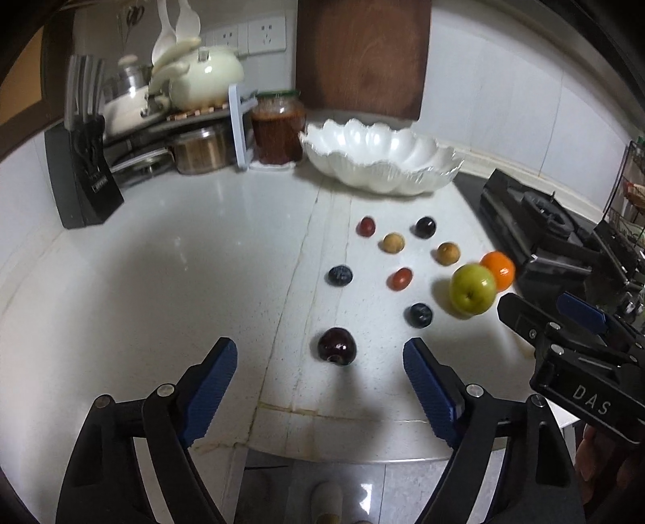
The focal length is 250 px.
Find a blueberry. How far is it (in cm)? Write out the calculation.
Location: (339, 275)
Edge pixels: (327, 275), (352, 275)
Size in the image = 352 - 327 = 25 px
True size ≈ 2.3 cm
Distance = focal length · true size / size in the image = 250 · 2.3 / 25 = 23.0 cm
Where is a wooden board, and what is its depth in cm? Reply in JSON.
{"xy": [377, 73], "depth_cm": 37.1}
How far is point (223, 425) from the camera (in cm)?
14.2
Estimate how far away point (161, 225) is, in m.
0.311
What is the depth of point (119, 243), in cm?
28.4
